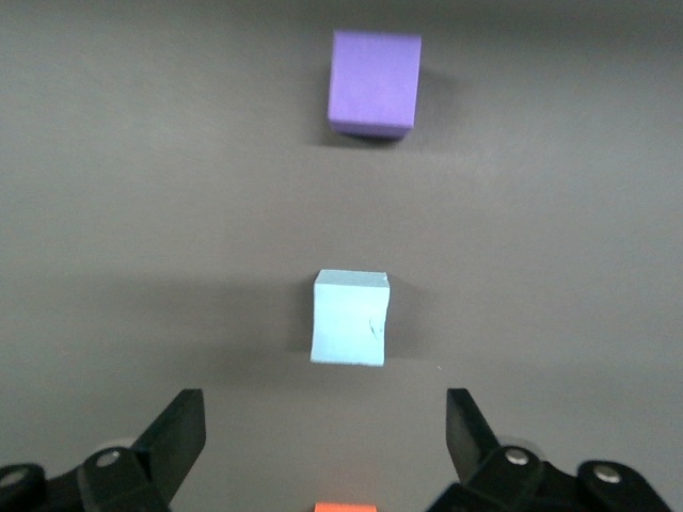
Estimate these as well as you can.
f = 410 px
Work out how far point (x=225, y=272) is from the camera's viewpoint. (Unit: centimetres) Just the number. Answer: 37.7
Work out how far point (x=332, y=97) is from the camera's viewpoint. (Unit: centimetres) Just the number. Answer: 30.1
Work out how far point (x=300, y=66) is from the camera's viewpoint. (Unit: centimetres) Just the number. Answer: 34.8
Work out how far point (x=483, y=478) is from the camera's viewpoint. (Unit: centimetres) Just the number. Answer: 9.5
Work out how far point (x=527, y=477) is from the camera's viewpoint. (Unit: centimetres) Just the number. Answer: 9.6
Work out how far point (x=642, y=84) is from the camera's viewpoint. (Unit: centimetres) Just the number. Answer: 34.0
